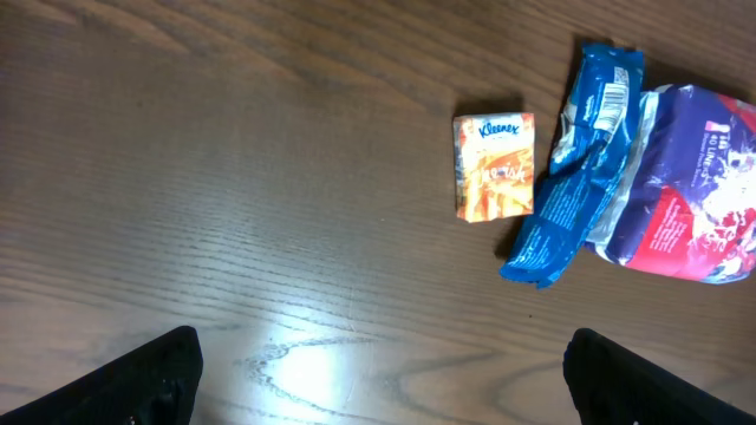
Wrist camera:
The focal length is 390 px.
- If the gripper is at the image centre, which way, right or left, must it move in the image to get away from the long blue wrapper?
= left
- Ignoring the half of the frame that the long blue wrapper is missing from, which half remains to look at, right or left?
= right
